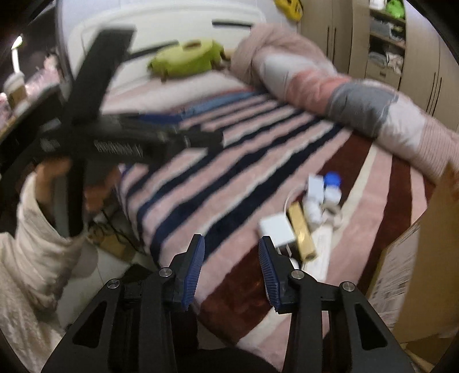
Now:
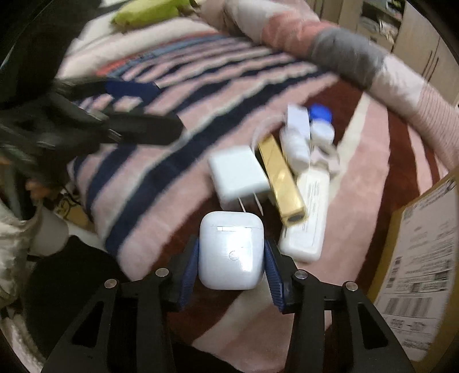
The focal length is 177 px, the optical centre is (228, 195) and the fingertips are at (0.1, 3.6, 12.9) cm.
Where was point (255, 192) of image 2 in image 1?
[287, 242]
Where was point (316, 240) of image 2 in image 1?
[323, 271]
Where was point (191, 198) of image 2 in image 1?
[245, 244]
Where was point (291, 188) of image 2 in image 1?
[308, 238]
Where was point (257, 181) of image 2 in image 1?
[288, 235]
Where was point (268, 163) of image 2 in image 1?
[294, 222]
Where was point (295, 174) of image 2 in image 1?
[310, 230]
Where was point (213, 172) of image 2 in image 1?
[261, 228]
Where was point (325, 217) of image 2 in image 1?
[329, 256]
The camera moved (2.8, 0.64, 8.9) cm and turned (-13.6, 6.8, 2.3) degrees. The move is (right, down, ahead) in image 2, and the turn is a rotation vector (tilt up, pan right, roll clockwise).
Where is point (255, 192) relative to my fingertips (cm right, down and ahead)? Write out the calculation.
Match in image 1: (287, 242)
Lens distortion: small
Corrected for the turn = (287, 242) rotated by (13.6, -6.8, -2.3) degrees = (264, 196)
Parallax in x = 264 - 255 = 9 px, too small to triangulate
Estimated depth ≈ 13.1 cm
Right of the camera = (x - centre x) × depth / focal length = (255 - 228) × 13.1 / 177 = 2.0 cm
Down from the camera = (y - centre y) × depth / focal length = (192 - 195) × 13.1 / 177 = -0.2 cm
From the fingertips = (right, down, depth) - fingertips = (2.0, -0.2, 13.1) - (0.1, 3.6, 12.9) = (1.9, -3.8, 0.2) cm
Between the fingers? no
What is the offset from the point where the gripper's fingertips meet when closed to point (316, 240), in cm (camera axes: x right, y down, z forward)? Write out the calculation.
Match in image 1: (323, 271)
Lens distortion: too large to triangulate
Estimated depth ≈ 11.9 cm
Right of the camera ≈ 6.6 cm
Down from the camera ≈ 3.4 cm
From the fingertips = (right, down, depth) - fingertips = (6.6, 3.4, 11.9) - (0.1, 3.6, 12.9) = (6.5, -0.2, -1.0) cm
Between the fingers? no
